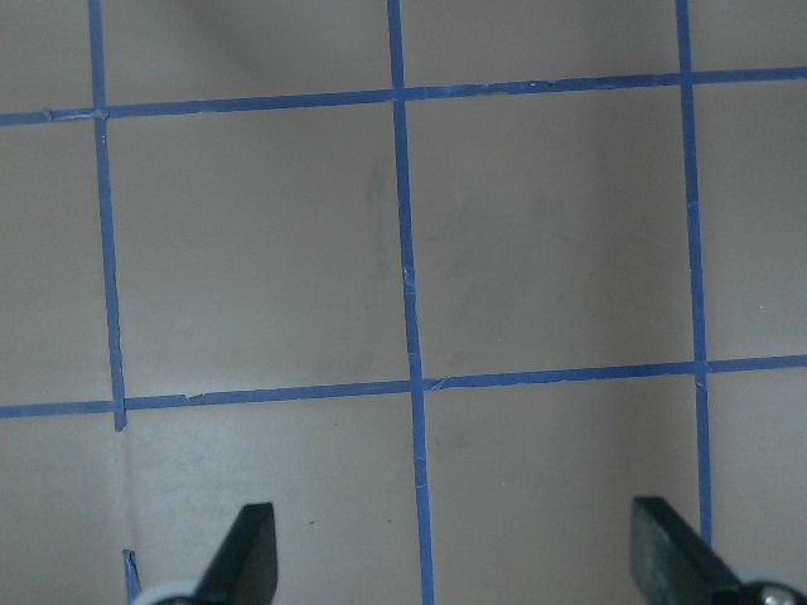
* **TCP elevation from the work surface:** 0.326 metres
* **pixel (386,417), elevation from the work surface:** 0.000 metres
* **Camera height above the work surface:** 0.484 metres
